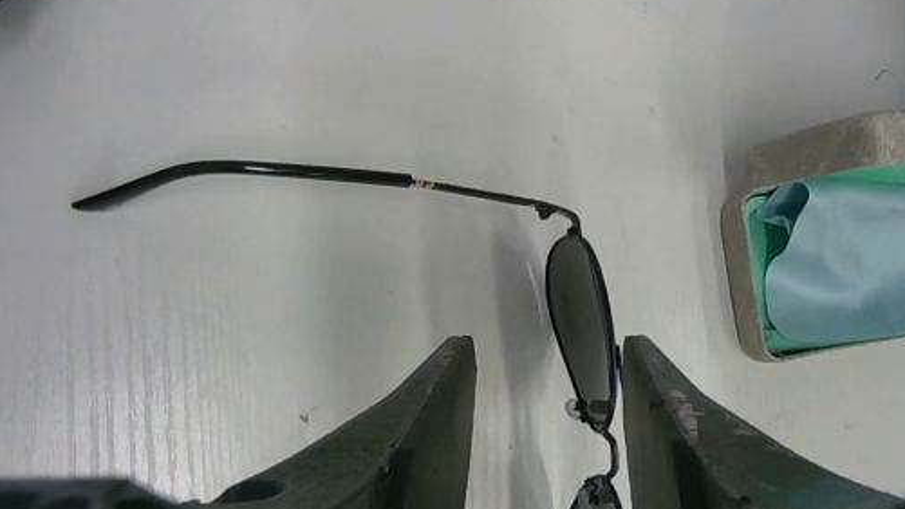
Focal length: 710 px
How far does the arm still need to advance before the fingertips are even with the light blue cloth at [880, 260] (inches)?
approximately 4 in
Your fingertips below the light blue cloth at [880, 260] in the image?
yes
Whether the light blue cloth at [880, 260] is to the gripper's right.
yes
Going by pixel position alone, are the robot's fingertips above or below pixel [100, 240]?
below
